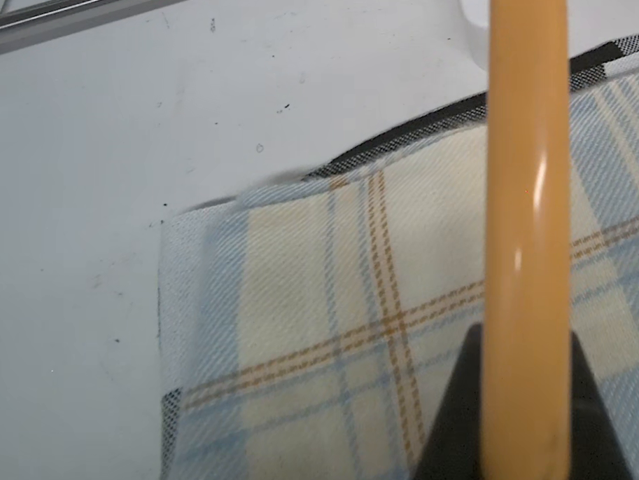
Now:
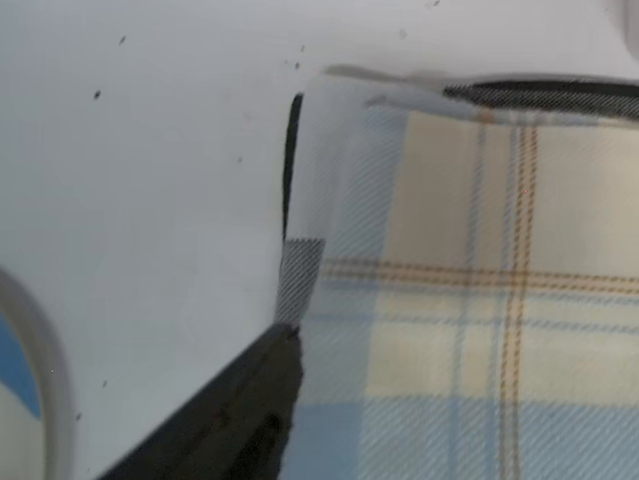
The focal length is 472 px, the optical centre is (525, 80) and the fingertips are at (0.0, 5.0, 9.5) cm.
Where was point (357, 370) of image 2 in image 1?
out of view
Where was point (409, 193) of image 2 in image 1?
[260, 288]
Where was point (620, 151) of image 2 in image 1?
[470, 151]
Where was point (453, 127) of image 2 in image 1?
[300, 207]
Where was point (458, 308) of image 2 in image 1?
[336, 383]
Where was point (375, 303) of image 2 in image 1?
[243, 416]
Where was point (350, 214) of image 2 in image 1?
[201, 336]
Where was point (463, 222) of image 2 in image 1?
[321, 292]
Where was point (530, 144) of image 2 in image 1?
[378, 186]
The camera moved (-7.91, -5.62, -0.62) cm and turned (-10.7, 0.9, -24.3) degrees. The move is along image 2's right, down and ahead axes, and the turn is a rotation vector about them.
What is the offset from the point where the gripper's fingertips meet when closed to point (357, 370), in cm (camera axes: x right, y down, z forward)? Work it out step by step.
In image 1: out of view, so can't triangulate
Depth ~ 19.4 cm
Right of the camera ~ -6.9 cm
Down from the camera ~ 11.2 cm
From the fingertips = (right, down, depth) - fingertips = (-6.9, 11.2, 19.4) - (0.0, 5.0, 9.5) = (-6.9, 6.2, 9.9) cm
If I closed now, would that point be between the fingertips? no
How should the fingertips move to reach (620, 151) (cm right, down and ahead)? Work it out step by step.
In image 1: (470, 151)
Lens distortion: small
Without the rotation = (470, 151) rotated by (10.7, -0.9, 24.3) degrees = (457, 35)
Shift in x = 457 - 620 = -163 px
Pixels from centre = 457 - 525 = -68 px
Depth = (focal length * move right - pixels from centre * move ahead) / shift = (472 * (-7.91) - (-68) * (-0.62)) / (-163) = (-3733.52 - 42.16) / (-163) = -3775.68 / (-163) = 23.2 cm
Right of the camera ~ 4.6 cm
Down from the camera ~ 3.2 cm
From the fingertips = (right, down, depth) - fingertips = (4.6, 3.2, 23.2) - (0.0, 5.0, 9.5) = (4.6, -1.8, 13.7) cm
If I closed now, would that point be between the fingertips? no
